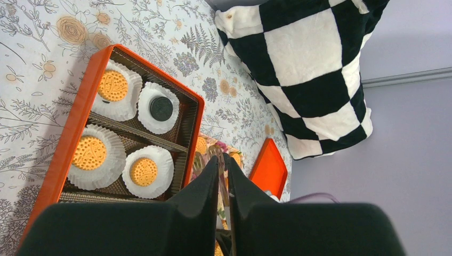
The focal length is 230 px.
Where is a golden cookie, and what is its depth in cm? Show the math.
Location: (90, 154)
Opposite edges: (85, 169), (96, 138)
Size in the image = sqrt((96 - 85)^2 + (169 - 138)^2) = 33 px
True size ≈ 4.7 cm
Distance = focal length * true size / size in the image = 230 * 4.7 / 33 = 32.8 cm
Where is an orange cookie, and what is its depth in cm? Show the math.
Location: (143, 172)
Opposite edges: (137, 185), (150, 159)
Size in the image = sqrt((150 - 137)^2 + (185 - 159)^2) = 29 px
True size ≈ 4.6 cm
Distance = focal length * true size / size in the image = 230 * 4.6 / 29 = 36.5 cm
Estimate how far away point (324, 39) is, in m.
0.51
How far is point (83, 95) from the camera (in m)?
0.31
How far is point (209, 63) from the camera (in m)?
0.56
